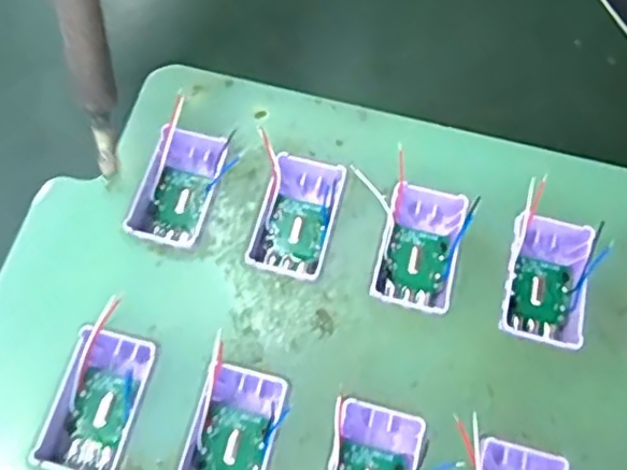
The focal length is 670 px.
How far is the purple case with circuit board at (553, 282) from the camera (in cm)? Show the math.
Edge pixels: (557, 220), (540, 343)
Physical span ~ 3.1 cm
Apparent span = sqrt((557 - 540)**2 + (343 - 220)**2) = 124 px
Distance from the camera = focal length * physical span / apparent span = 670 * 3.1 / 124 = 16.8 cm
